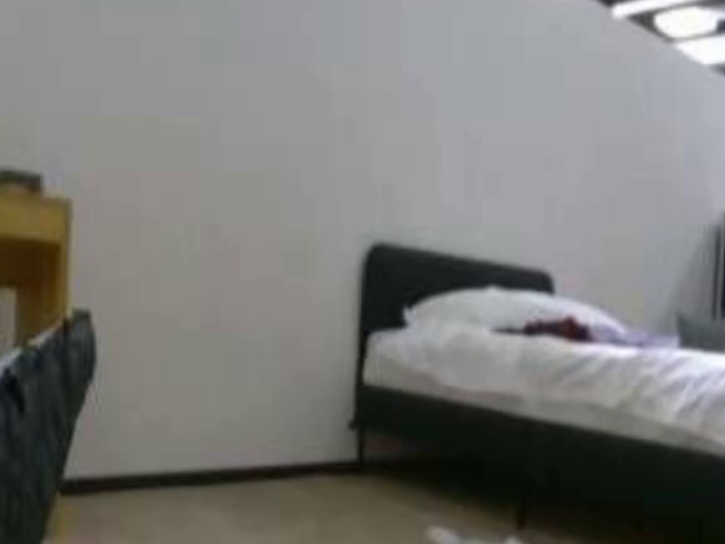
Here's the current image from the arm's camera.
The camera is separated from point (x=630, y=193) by 524 cm.
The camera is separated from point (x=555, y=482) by 296 cm.
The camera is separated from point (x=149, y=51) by 314 cm.
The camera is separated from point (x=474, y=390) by 323 cm.
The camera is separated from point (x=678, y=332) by 543 cm.
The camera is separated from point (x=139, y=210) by 312 cm.
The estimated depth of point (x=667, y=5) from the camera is 912 cm.
